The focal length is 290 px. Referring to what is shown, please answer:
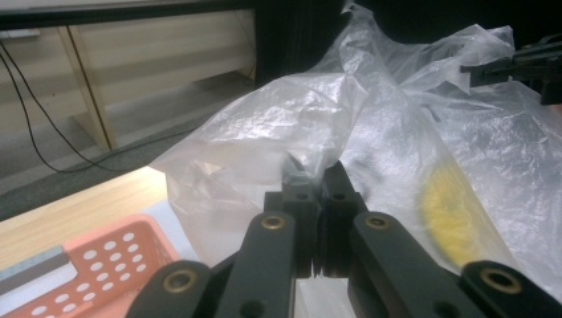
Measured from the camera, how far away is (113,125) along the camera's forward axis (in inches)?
63.21

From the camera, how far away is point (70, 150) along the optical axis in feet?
4.637

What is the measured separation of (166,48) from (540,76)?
149.2 centimetres

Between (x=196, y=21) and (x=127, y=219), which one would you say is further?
(x=196, y=21)

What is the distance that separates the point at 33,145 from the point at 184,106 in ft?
2.599

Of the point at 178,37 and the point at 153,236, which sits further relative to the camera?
the point at 178,37

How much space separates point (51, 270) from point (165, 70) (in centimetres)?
142.8

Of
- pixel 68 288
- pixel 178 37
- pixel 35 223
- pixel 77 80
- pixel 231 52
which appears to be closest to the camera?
pixel 68 288

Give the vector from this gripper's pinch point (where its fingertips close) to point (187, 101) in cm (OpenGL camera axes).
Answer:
(-62.7, 38.9, -177.7)

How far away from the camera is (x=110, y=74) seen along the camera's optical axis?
1.295m

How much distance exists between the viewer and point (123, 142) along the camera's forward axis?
152.2 centimetres

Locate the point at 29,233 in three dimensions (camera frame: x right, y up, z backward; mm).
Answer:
(-288, -85, -327)

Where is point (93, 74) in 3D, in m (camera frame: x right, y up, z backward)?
(-0.820, 0.369, -1.245)

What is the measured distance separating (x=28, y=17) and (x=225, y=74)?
1533 millimetres

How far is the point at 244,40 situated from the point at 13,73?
3.605 ft

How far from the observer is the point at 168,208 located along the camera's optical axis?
0.363 meters

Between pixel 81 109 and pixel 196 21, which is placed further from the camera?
pixel 196 21

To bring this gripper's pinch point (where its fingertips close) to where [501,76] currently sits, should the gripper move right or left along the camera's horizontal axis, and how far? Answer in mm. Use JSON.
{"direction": "right", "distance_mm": 194}

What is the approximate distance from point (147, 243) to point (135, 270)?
0.112 feet

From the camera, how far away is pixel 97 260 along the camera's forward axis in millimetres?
241

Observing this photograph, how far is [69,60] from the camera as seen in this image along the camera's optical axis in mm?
1152

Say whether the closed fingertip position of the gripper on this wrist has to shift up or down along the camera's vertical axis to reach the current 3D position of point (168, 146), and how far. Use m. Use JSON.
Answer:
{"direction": "up", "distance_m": 0.078}

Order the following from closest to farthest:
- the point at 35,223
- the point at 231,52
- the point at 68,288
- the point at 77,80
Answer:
1. the point at 68,288
2. the point at 35,223
3. the point at 77,80
4. the point at 231,52

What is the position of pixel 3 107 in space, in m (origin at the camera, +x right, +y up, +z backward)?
(-1.007, 0.186, -1.036)

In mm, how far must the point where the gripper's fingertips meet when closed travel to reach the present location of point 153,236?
195

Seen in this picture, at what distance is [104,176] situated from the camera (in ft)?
4.358

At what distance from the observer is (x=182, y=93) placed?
194.5cm
